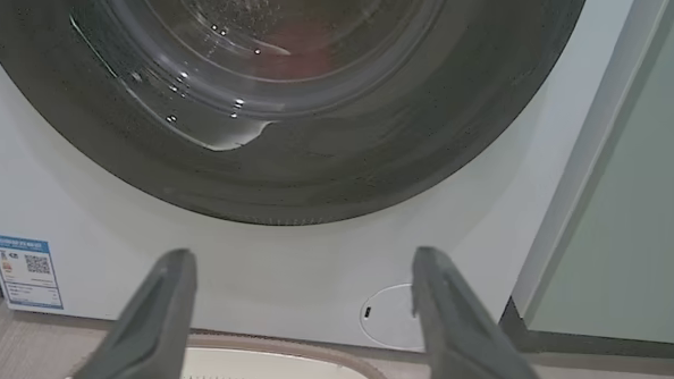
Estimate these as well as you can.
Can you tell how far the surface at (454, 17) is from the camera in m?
Approximately 0.455 m.
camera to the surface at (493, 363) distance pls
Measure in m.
Roughly 0.074 m from the viewpoint.
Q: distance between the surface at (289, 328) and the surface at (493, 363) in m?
About 0.658 m.
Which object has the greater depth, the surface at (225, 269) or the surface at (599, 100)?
The surface at (225, 269), by depth.
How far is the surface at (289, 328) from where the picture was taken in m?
Depth: 0.708 m.
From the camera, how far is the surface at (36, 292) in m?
The depth is 0.685 m.
